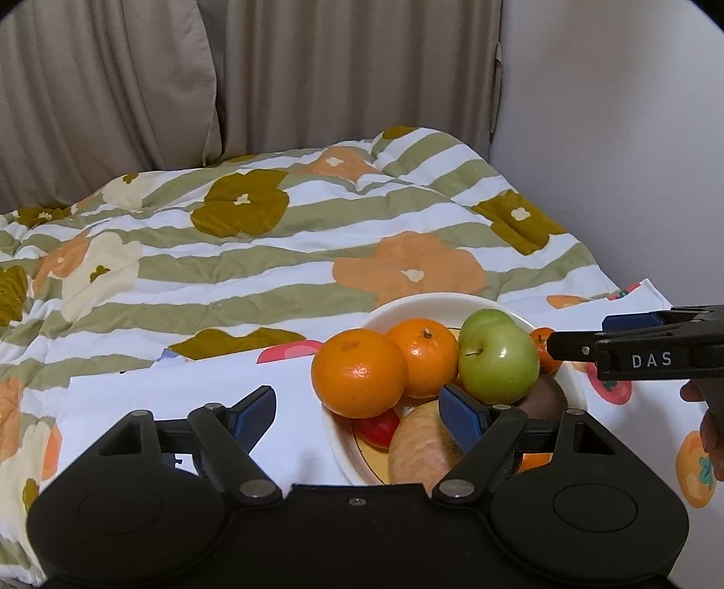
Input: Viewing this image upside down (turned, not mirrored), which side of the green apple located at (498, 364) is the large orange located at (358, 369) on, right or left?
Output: right
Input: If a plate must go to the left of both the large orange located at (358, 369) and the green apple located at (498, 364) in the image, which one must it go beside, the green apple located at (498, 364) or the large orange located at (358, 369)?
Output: the large orange
